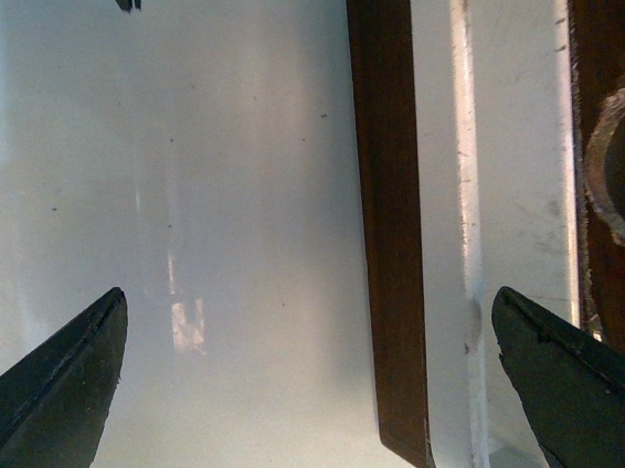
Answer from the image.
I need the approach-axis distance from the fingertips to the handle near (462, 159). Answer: Something like 0.9 inches.
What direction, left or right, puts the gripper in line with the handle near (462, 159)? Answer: Hmm, right.
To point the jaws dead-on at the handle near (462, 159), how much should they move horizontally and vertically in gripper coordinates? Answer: The gripper should go 1.5 inches to the right and 1.0 inches up.
